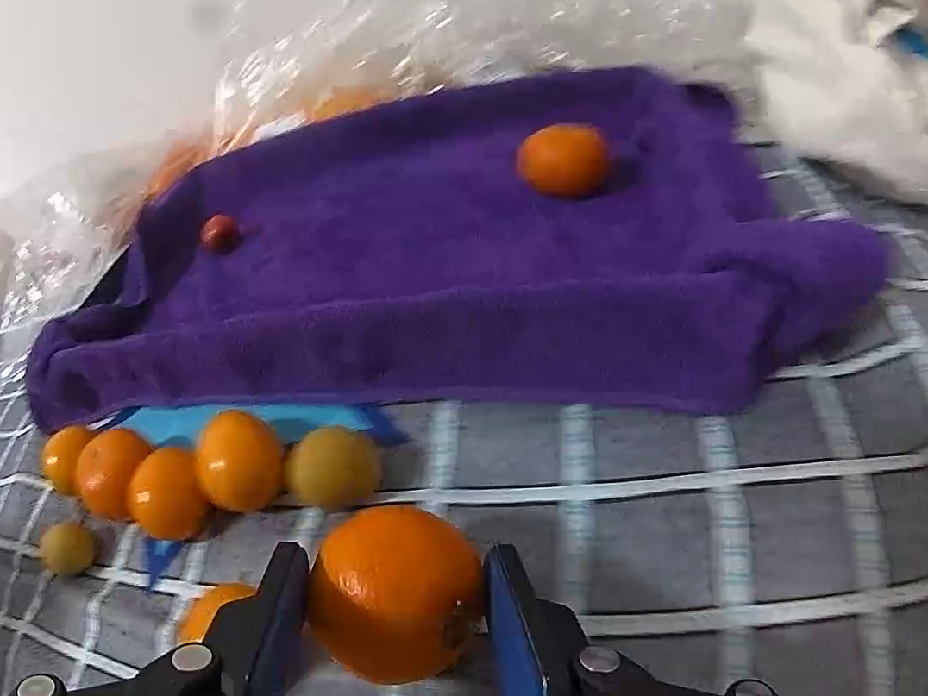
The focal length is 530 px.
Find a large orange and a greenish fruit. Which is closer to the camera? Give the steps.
Large orange: pixel (394, 592), depth ≈ 10.0 cm
Greenish fruit: pixel (334, 467), depth ≈ 15.6 cm
Comparison: 10.0 < 15.6
Closer: large orange
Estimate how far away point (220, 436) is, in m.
0.170
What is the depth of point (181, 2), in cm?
35.5
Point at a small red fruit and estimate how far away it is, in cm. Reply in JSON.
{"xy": [219, 234], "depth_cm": 29.4}
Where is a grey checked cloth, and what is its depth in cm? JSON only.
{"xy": [774, 527], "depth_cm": 11.1}
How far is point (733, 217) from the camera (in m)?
0.137
